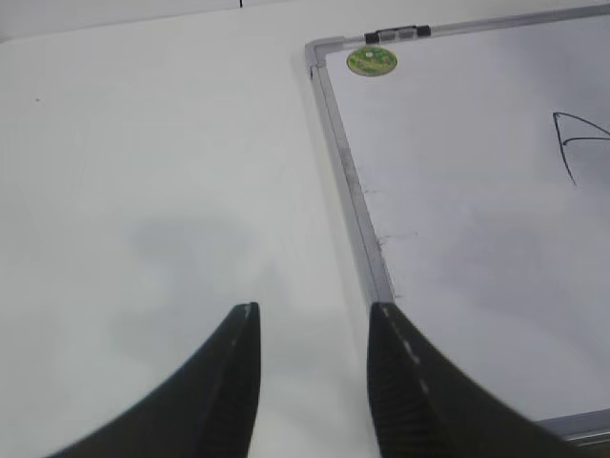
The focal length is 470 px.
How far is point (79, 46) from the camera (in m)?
0.602
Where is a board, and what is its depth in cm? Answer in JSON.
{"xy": [473, 150], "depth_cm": 45.9}
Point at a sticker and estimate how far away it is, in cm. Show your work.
Location: (372, 61)
Edges: (347, 61), (396, 61)
Size in the image = 396 - 347 = 49 px
Actual size: about 5.8 cm
Depth = focal length * actual size / size in the image = 470 * 5.8 / 49 = 55.6 cm
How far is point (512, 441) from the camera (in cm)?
6.3
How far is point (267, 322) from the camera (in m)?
0.352
